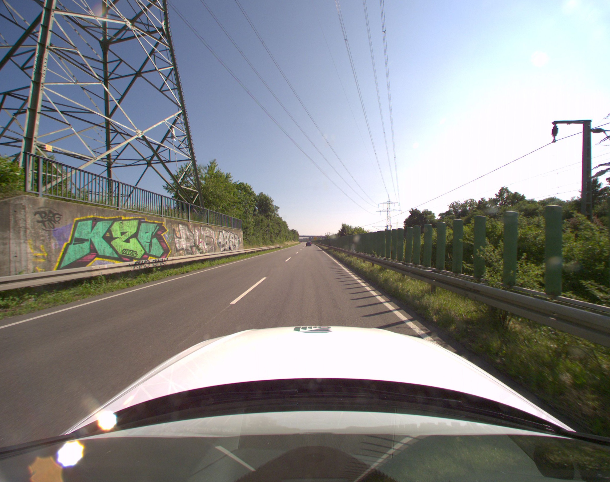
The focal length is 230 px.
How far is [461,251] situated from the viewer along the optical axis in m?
5.11

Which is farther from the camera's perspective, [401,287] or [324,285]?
[324,285]

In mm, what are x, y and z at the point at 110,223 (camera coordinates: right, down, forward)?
(-7136, -567, 8175)

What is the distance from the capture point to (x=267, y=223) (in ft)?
155

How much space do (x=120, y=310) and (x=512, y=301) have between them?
749cm

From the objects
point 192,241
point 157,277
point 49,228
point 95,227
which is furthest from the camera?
point 192,241

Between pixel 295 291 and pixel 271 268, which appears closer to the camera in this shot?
pixel 295 291

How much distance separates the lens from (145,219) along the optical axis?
9976 mm

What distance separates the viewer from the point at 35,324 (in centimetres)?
438

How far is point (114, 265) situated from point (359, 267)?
10398 mm

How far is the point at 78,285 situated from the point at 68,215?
2.08 meters

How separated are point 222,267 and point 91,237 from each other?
677 centimetres

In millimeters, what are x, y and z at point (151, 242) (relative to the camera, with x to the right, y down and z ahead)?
(-7087, 118, 10226)

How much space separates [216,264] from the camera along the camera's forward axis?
15394 mm

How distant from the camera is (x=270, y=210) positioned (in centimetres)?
5585

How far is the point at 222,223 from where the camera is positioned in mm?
18723

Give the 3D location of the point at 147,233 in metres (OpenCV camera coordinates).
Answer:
(-7.09, -0.27, 10.04)

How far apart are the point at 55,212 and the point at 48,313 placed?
313 cm

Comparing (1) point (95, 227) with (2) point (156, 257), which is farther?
(2) point (156, 257)

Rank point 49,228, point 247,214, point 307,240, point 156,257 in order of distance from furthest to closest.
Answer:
point 307,240
point 247,214
point 156,257
point 49,228

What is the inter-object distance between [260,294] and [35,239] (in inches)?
234

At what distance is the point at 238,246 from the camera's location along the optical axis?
22322mm

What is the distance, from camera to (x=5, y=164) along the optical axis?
7010mm
